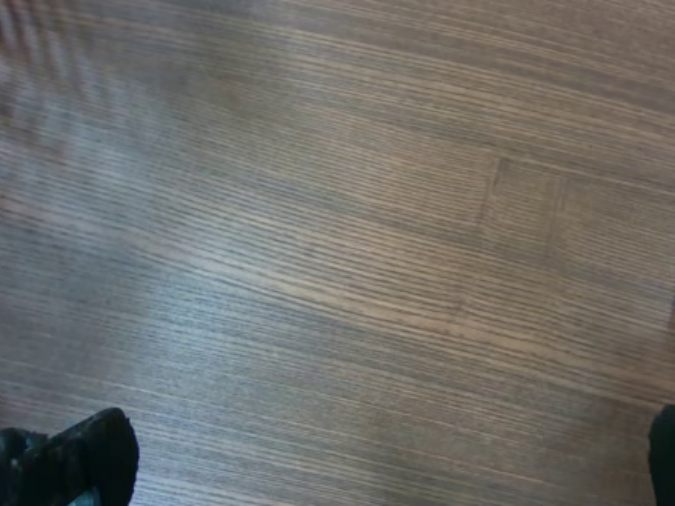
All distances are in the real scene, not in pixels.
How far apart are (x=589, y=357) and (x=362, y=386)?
4.35 inches

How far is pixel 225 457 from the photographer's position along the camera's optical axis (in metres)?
0.231

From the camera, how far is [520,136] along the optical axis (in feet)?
0.819

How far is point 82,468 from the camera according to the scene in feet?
0.260

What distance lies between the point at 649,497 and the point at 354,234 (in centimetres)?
18.7

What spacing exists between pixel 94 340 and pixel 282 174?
0.117m

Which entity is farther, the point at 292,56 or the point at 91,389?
the point at 292,56

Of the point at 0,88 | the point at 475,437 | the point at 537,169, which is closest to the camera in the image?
the point at 475,437

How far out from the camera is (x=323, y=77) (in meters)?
0.261

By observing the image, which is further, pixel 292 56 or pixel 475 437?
pixel 292 56

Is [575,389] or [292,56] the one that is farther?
[292,56]

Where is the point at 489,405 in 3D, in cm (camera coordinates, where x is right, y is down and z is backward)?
(7.2, 7.2, -22.7)

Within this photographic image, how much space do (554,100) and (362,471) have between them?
209mm

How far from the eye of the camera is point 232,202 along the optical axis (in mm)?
252

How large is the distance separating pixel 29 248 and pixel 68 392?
0.071 meters

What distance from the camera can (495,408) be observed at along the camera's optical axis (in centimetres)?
22.7

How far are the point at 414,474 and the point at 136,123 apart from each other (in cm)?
21.7

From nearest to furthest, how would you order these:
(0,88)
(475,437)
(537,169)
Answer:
(475,437) → (537,169) → (0,88)

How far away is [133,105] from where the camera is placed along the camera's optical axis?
0.264 metres

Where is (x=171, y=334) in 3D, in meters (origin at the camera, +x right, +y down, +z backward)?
(-0.076, 0.038, -0.242)

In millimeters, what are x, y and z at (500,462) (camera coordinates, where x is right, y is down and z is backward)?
(76, 97, -222)

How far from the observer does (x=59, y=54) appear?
27.1cm

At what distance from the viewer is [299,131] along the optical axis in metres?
0.257
